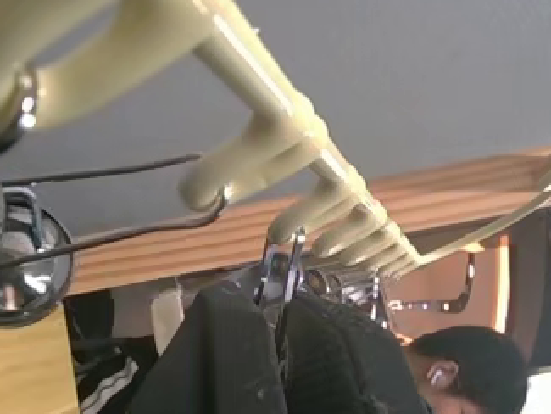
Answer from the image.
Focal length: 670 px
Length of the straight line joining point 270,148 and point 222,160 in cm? 0.8 cm
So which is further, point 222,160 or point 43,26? point 222,160
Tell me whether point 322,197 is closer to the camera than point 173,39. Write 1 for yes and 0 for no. 0
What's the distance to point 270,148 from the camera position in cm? 9.9 cm
